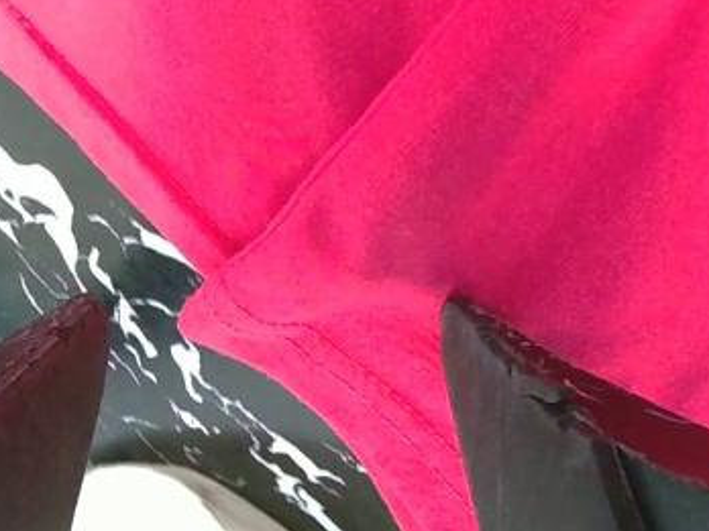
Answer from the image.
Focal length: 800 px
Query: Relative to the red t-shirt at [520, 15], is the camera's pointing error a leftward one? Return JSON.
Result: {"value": "yes"}
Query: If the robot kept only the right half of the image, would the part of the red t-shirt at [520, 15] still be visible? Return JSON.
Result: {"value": "yes"}
